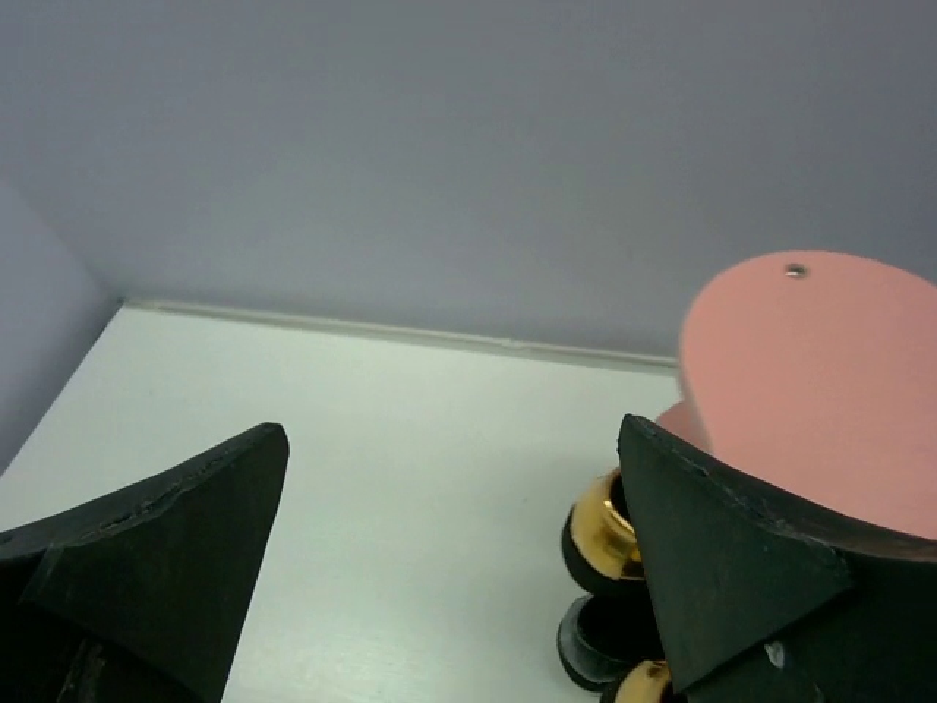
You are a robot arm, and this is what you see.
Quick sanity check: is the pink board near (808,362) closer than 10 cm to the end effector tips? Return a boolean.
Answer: false
